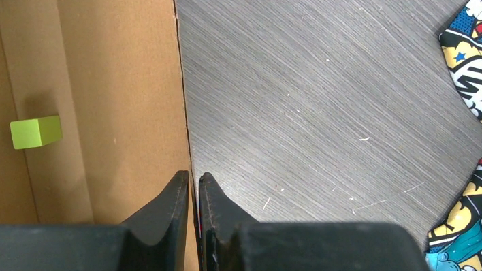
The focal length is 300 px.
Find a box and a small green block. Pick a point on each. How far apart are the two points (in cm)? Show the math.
Box: pixel (41, 45), depth ≈ 27.6 cm
Small green block: pixel (36, 133), depth ≈ 26.1 cm
Offset across the image ≈ 8.3 cm
Depth offset = 27.6 - 26.1 = 1.5 cm
Total distance = √(offset across the image² + depth offset²) = √(8.3² + 1.5²) = 8.4 cm
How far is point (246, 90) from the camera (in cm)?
32.0
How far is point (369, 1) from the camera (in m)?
0.318
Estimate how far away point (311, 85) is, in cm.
32.5
